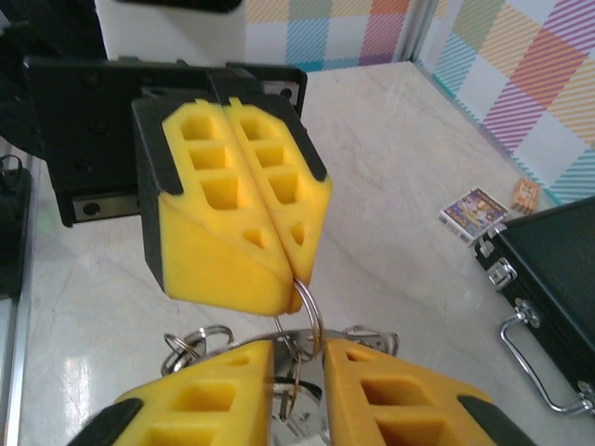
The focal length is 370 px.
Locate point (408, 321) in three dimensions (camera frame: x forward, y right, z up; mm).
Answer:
(419, 133, -111)

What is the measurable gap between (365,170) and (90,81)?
48.6 centimetres

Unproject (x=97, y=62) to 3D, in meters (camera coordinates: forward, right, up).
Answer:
(0.112, -0.061, 0.050)

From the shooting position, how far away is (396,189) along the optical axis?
0.545 meters

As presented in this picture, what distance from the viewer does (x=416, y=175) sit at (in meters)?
0.567

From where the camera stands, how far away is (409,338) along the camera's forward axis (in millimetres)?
406

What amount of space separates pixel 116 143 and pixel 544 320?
0.442 metres

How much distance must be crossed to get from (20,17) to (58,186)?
4.19 inches

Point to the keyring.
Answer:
(312, 323)

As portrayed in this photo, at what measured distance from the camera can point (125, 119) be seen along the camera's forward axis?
123mm

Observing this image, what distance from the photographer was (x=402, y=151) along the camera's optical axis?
59.7cm

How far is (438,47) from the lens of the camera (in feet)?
2.467

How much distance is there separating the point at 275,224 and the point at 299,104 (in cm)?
8.9

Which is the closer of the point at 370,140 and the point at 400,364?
the point at 400,364

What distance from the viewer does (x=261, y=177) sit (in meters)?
0.103

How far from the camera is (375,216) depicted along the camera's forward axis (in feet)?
1.673

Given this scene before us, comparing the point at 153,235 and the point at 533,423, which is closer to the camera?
the point at 153,235

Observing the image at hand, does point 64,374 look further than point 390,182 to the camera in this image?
No
